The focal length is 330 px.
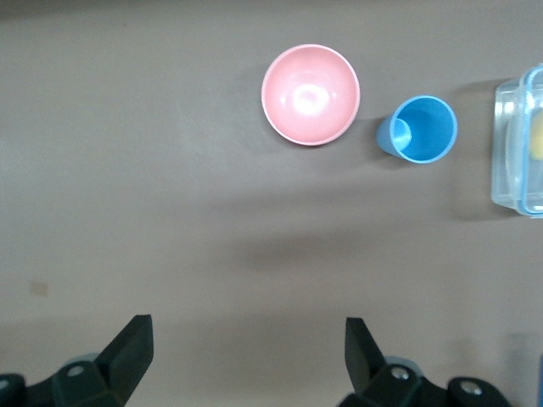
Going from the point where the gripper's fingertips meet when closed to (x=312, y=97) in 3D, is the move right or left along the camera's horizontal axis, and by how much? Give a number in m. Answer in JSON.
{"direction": "right", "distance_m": 0.069}

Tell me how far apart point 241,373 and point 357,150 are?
1.400 ft

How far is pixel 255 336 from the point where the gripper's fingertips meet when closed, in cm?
42.8

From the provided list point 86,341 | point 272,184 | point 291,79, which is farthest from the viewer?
point 86,341

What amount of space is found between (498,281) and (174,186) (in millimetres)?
559

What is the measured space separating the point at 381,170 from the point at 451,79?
6.81 inches

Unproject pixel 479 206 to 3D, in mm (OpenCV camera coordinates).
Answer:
(334, 3, 528)

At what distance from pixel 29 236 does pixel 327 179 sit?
1.628 ft

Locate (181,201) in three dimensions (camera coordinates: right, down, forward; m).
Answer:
(-0.147, -0.006, 0.526)

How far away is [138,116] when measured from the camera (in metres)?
0.507

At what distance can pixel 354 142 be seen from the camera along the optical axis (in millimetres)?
513

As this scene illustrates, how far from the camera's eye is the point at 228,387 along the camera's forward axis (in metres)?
0.573

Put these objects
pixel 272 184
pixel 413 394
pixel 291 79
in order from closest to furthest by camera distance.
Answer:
pixel 413 394 < pixel 291 79 < pixel 272 184

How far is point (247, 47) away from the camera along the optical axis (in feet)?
1.616

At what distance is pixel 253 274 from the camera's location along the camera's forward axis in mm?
543

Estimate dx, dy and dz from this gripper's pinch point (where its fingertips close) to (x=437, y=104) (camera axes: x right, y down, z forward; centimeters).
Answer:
(21.7, -18.6, 24.7)

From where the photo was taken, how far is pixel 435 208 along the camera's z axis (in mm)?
528

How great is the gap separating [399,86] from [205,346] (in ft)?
1.734

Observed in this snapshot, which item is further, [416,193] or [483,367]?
[483,367]

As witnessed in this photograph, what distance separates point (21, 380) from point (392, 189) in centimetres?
50.4

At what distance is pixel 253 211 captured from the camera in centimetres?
52.8

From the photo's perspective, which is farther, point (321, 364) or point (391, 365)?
point (321, 364)

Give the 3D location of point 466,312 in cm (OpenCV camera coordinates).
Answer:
(32.7, 18.3, 55.3)

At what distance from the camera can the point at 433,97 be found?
401 millimetres

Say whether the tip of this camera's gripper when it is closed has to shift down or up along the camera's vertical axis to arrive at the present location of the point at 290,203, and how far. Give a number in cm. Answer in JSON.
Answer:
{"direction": "up", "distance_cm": 6.1}

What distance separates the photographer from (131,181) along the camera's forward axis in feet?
1.709

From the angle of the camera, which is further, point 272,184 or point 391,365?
point 272,184
